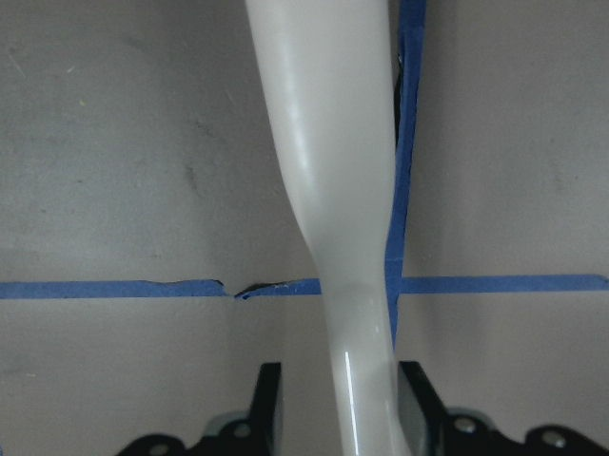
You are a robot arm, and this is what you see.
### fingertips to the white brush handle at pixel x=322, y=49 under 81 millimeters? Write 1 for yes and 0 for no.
0

